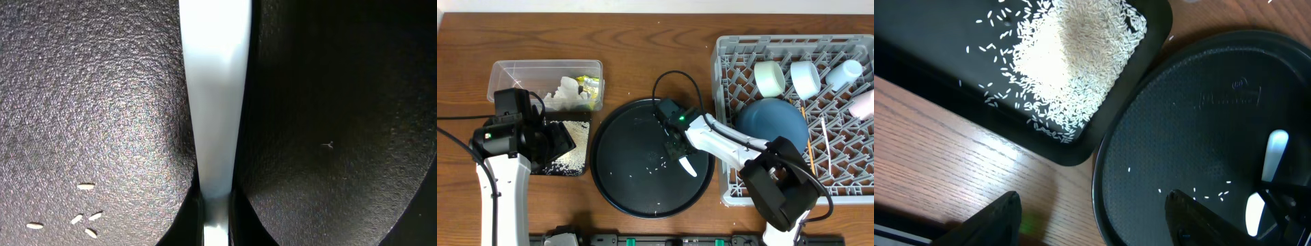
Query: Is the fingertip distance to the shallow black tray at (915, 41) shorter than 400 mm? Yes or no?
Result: yes
